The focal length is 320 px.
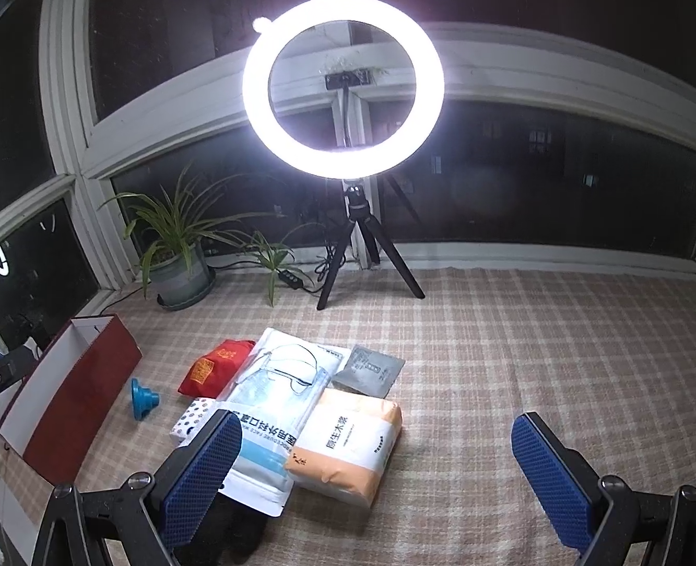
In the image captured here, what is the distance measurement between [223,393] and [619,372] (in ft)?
1.72

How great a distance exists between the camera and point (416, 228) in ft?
2.06

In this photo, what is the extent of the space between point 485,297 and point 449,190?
213 millimetres

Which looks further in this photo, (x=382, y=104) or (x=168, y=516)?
(x=382, y=104)

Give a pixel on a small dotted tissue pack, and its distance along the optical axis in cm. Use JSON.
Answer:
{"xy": [191, 419], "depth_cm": 32.9}

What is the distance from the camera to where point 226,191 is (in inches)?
25.43

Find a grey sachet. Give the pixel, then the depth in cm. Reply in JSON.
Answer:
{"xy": [368, 369], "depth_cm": 39.4}

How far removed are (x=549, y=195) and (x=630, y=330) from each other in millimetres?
297

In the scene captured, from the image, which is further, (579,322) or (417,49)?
(579,322)

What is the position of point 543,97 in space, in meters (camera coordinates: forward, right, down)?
(0.397, 0.308, -0.319)

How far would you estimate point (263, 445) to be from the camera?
0.29m

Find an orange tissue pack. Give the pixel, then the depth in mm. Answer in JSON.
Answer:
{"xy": [348, 448], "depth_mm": 270}

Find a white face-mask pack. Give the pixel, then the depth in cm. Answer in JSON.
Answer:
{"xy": [274, 416], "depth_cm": 32.5}

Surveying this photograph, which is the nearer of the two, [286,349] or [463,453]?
[463,453]

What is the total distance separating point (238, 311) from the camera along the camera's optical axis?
0.57 m

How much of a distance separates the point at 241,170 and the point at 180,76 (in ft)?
0.82

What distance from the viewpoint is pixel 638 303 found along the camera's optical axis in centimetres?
41.6

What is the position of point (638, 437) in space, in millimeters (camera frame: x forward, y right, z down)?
(230, 341, 172)

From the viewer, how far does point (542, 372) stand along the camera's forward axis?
35.1 centimetres

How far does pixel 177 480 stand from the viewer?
0.214ft

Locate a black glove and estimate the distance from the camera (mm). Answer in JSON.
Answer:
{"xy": [227, 531], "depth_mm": 238}

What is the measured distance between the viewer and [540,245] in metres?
0.58

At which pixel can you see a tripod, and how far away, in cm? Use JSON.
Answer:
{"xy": [342, 87], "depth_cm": 42.4}
